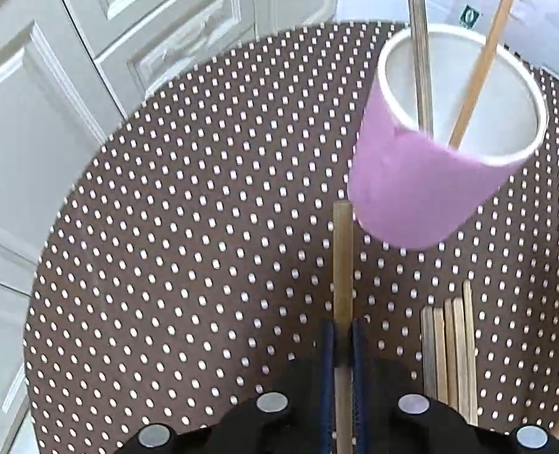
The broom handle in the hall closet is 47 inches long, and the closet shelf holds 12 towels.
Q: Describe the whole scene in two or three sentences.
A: A gripper holds a thin wooden stick upright over a dark brown, white-dotted surface with a curved edge. A pinkish-purple cup with a white inside stands at the upper right with sticks in it, and more thin sticks lie side by side below it. White panelled doors or cabinet fronts are visible in the background.
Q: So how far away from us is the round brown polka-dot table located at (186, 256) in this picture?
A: about 0.228 m
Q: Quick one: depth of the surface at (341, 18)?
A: about 1.145 m
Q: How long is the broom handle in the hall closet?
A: The broom handle is 47 inches long.
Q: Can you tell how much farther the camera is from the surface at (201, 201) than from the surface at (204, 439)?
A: about 0.170 m
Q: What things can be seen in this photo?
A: There is a pinkish-purple cup, several thin sticks, a dark gripper, a polka-dot surface and white panelled fronts.
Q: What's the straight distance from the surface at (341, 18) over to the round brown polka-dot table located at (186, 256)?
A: about 1.195 m
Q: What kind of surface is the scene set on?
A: A dark brown surface with white polka dots
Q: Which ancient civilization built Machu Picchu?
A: The Inca civilization built Machu Picchu.
